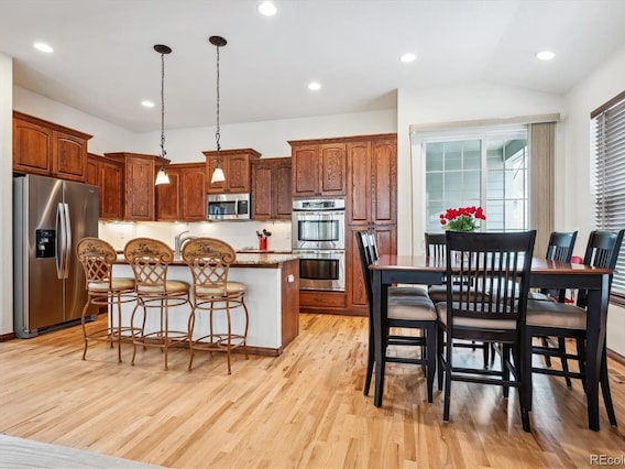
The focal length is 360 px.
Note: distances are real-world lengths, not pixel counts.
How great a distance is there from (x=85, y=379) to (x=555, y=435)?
303 cm

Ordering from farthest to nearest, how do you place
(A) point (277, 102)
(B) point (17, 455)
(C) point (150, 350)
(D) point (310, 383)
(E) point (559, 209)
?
(A) point (277, 102)
(E) point (559, 209)
(C) point (150, 350)
(D) point (310, 383)
(B) point (17, 455)

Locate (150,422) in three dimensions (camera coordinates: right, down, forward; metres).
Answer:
(-0.91, 1.05, 2.00)

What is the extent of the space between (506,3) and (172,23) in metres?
2.73

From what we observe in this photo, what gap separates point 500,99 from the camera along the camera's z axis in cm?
423

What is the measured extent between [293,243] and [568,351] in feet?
10.6

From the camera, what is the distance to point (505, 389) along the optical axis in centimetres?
236

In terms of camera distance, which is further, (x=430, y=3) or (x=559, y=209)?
(x=559, y=209)

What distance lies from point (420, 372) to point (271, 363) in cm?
119

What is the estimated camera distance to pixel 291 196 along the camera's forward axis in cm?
528

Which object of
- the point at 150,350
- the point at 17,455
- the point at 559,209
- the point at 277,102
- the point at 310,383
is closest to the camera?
the point at 17,455

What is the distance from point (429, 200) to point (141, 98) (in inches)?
158

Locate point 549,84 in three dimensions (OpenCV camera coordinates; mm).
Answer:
(2559, -1623, 3896)

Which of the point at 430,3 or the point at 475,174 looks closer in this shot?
the point at 430,3

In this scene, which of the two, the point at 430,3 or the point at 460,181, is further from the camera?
the point at 460,181

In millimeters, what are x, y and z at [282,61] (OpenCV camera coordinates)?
(-320, -1821, 3760)

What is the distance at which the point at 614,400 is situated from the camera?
7.56 ft

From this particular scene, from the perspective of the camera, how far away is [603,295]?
1943 mm

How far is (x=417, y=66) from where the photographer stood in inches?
154

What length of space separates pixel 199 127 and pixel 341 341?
4.40 m

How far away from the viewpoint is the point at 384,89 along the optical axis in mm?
4532

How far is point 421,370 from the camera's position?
2766 mm

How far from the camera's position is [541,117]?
4049 millimetres
